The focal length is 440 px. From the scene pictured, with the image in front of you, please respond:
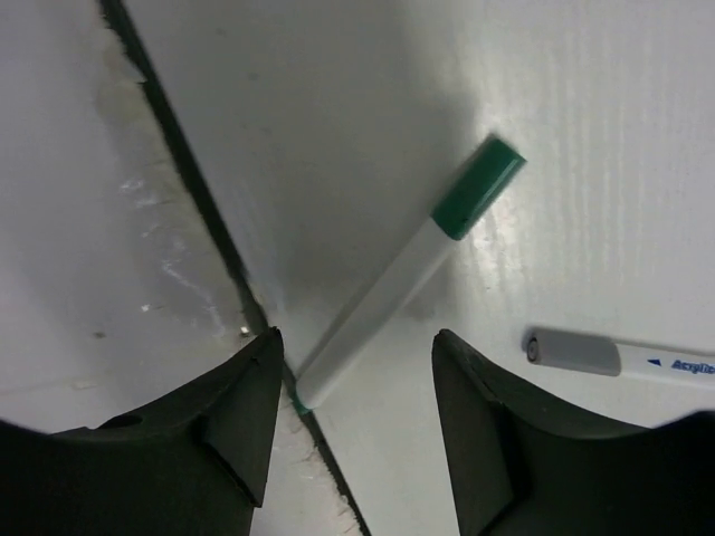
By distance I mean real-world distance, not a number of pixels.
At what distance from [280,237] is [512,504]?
10.2 cm

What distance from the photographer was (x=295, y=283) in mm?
153

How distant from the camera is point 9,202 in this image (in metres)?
0.136

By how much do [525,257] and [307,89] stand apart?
86 millimetres

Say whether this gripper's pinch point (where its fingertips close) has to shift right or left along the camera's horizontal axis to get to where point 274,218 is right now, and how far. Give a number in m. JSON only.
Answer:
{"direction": "left", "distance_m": 0.027}

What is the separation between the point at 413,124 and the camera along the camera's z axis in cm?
12.6

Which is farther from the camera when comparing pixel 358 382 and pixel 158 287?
pixel 358 382

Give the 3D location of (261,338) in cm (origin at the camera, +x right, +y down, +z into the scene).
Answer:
(-3.1, 2.0, 13.1)

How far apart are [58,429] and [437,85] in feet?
0.661

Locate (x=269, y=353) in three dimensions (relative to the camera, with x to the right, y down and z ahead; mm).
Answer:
(-27, 23, 126)

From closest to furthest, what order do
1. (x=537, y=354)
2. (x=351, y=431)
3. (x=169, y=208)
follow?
(x=169, y=208), (x=537, y=354), (x=351, y=431)

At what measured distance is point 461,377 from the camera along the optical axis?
106mm

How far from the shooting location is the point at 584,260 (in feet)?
0.476

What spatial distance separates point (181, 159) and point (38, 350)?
0.099 metres

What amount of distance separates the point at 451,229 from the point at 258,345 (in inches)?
2.61

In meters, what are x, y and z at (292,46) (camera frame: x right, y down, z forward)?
(-0.020, -0.061, 0.117)

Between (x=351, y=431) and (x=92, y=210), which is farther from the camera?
(x=351, y=431)

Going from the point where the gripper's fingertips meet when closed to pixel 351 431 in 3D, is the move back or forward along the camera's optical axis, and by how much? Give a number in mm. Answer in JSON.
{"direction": "forward", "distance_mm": 39}

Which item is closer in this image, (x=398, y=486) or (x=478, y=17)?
(x=478, y=17)

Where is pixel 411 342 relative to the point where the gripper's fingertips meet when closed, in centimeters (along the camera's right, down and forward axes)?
(2.0, 0.4, 1.5)

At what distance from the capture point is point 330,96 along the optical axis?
0.123 meters

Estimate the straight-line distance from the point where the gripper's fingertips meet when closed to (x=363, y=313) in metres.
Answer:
0.012

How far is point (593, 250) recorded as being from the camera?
143 mm

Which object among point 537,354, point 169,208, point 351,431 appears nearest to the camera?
point 169,208

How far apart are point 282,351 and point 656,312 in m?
0.131

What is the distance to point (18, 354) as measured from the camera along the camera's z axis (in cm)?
16.6

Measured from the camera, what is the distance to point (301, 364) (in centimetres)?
17.1
